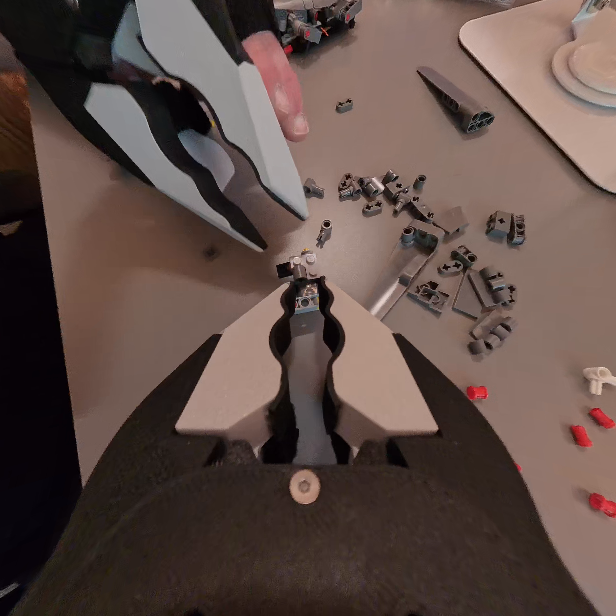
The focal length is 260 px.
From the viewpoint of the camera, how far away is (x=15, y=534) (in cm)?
20.3

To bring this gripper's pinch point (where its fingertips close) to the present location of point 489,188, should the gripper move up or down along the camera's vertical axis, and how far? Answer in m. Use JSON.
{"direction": "up", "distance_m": 0.076}

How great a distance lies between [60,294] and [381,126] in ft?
0.89

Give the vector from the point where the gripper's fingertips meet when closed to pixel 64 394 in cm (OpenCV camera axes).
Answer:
(-20.0, 8.6, 5.9)

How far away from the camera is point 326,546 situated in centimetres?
4.2

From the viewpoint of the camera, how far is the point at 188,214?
0.19 m

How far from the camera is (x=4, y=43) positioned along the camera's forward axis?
215 millimetres

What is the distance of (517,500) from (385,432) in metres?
0.03

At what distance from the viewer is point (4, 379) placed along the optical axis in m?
0.19

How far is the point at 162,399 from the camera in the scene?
70mm

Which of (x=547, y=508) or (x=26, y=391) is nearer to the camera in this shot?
(x=547, y=508)

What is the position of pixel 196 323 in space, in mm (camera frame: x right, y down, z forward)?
(-71, 10, 164)

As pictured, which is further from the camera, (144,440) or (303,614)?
(144,440)

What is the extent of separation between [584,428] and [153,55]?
27.5 centimetres

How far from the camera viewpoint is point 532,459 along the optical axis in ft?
0.46

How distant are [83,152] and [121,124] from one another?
0.13 meters

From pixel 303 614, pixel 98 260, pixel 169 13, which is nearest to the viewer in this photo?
pixel 303 614

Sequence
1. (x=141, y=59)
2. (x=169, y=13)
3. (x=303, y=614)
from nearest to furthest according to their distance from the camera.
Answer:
(x=303, y=614) < (x=169, y=13) < (x=141, y=59)

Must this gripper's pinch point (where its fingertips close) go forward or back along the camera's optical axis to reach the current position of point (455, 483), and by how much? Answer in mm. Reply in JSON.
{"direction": "back", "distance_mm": 99}

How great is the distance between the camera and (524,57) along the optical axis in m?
0.24

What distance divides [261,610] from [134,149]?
0.17 m

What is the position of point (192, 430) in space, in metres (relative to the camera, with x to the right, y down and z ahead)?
(-0.028, 0.030, 0.063)

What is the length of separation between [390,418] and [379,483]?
0.02 meters

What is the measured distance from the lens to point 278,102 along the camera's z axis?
130mm

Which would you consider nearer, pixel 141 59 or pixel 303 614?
pixel 303 614

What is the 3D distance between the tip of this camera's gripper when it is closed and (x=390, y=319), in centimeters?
5.8

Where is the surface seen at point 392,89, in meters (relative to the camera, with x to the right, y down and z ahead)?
(0.075, -0.195, 0.230)
